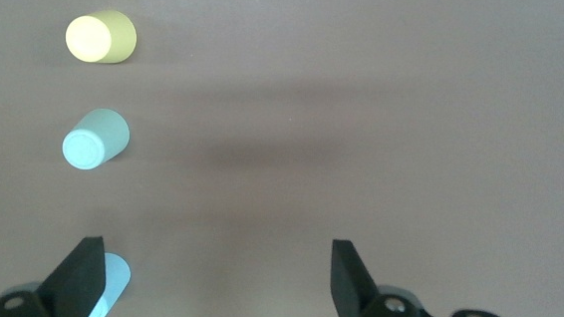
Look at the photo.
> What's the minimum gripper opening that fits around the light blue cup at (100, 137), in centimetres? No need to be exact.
7
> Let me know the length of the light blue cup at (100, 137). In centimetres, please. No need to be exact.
10
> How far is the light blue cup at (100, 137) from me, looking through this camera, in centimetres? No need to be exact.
51
